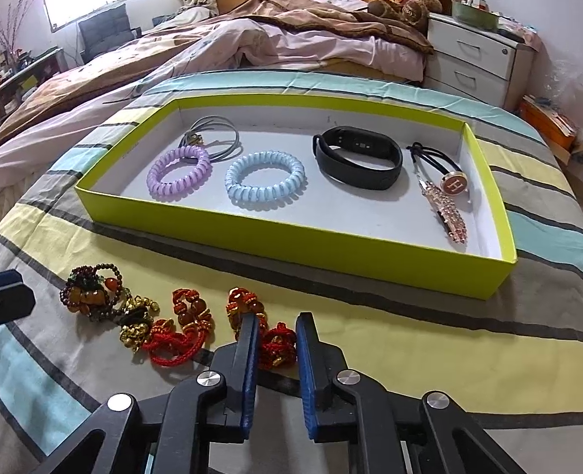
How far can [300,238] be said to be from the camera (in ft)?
0.443

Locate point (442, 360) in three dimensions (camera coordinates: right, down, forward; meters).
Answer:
(0.072, 0.058, 0.116)

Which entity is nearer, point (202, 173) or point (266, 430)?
point (266, 430)

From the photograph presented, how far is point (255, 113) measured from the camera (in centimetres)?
25.3

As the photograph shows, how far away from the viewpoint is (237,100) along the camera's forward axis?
249 mm

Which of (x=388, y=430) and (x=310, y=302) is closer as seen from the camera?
(x=388, y=430)

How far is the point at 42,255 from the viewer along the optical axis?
172mm

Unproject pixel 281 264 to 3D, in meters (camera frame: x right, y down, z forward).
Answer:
(-0.006, 0.015, 0.157)

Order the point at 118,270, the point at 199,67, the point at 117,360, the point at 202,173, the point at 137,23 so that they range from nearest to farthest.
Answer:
the point at 117,360, the point at 118,270, the point at 202,173, the point at 199,67, the point at 137,23

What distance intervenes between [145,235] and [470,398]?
0.691ft

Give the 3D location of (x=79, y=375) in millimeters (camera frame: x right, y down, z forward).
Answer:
(-114, 74, 114)

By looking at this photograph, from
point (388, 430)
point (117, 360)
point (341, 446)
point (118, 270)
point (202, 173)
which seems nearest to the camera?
point (388, 430)

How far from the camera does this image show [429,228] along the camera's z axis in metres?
0.167

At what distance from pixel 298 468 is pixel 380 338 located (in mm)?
70

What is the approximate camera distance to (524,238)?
6.20 inches

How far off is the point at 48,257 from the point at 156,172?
114 mm

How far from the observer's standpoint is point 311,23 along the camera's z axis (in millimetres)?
830

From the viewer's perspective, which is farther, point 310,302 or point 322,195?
point 322,195

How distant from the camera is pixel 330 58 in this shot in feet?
2.731

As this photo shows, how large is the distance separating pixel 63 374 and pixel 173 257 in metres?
0.101

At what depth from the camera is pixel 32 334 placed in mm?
127

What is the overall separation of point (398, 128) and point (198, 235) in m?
0.183

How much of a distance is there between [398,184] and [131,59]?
1270 mm
